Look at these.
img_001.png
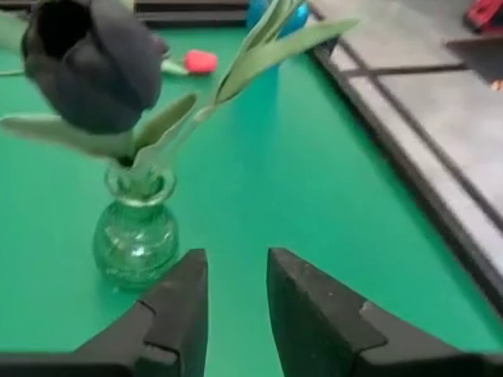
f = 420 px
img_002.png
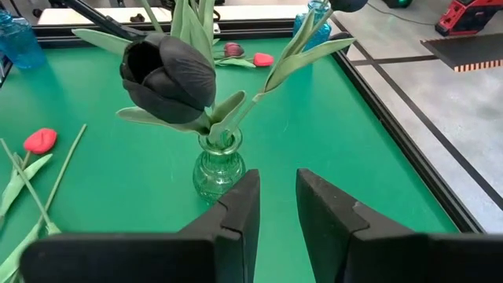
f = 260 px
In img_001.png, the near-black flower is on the left.
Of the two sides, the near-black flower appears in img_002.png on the left.
